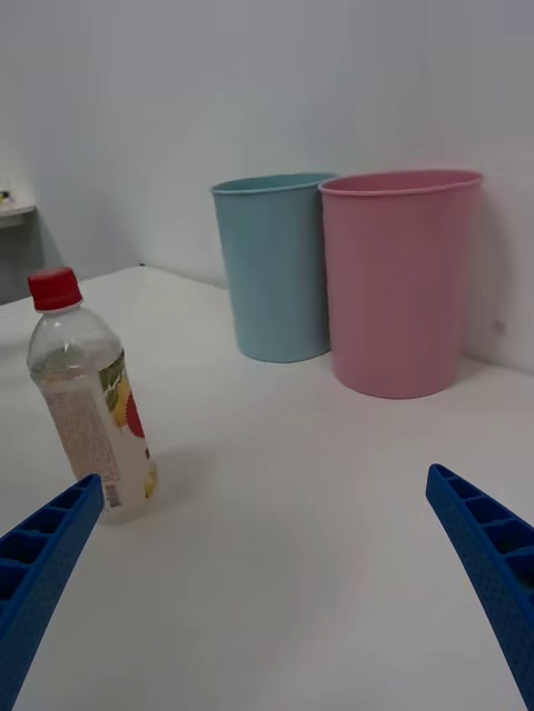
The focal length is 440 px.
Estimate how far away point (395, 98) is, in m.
0.496
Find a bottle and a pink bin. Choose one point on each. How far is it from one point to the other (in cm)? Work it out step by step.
Bottle: at (82, 373), depth ≈ 30.4 cm
Pink bin: at (397, 264), depth ≈ 42.2 cm
Gap in the image plane ≈ 27.5 cm
Depth gap = 42.2 − 30.4 = 11.8 cm
Straight-line distance = √(gap in the image plane² + depth gap²) = √(27.5² + 11.8²) = 29.9 cm
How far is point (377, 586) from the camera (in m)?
0.294
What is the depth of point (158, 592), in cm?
30.5
